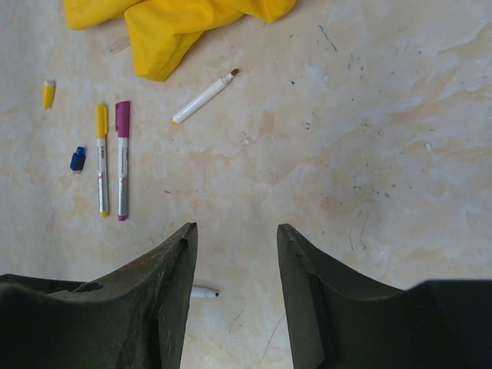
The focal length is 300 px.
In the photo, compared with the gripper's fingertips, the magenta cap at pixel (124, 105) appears higher.
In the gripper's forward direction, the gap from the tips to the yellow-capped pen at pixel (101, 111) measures 225 mm.
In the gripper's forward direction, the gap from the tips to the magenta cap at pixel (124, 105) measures 208 mm.
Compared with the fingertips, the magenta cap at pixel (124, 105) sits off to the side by 133 mm left.
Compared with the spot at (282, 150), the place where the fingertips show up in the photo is lower.
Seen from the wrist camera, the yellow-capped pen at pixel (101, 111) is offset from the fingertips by 171 mm left.
